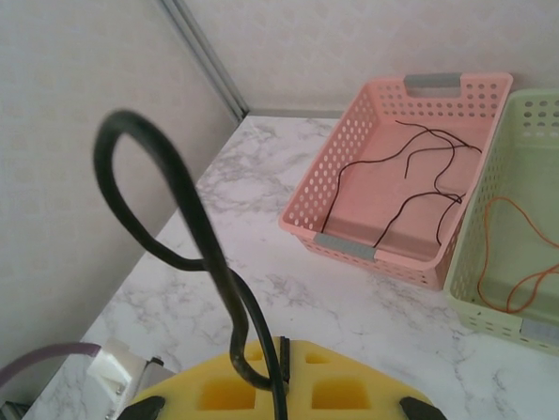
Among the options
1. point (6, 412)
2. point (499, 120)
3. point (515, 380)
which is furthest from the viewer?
point (6, 412)

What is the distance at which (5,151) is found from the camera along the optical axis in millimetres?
557

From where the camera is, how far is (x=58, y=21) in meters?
0.58

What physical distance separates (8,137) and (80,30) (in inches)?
8.24

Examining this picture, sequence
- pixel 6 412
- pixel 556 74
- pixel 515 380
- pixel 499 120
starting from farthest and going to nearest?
pixel 6 412, pixel 556 74, pixel 499 120, pixel 515 380

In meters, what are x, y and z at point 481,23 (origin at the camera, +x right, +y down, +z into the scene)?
(0.253, -0.233, 0.463)

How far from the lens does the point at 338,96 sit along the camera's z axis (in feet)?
2.30

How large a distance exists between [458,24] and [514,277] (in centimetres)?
32.4

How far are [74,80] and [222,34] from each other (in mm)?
284

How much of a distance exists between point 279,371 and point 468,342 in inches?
14.99

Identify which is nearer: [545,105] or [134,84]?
[545,105]

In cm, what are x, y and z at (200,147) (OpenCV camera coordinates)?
(-17.8, -14.0, 84.2)

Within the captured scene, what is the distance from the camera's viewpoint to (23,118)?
0.57m

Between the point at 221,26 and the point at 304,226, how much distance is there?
1.443 ft

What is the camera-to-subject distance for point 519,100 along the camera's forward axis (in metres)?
0.44

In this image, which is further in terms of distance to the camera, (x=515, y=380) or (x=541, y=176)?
(x=541, y=176)

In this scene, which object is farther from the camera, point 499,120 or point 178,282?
point 178,282

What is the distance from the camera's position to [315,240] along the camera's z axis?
44.4cm

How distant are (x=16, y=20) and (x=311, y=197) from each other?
0.50m

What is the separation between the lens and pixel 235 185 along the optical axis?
2.330ft

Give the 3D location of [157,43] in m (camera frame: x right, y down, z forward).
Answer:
(-0.236, -0.322, 0.720)

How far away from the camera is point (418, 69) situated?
22.16 inches

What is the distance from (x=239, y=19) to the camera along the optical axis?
667 mm
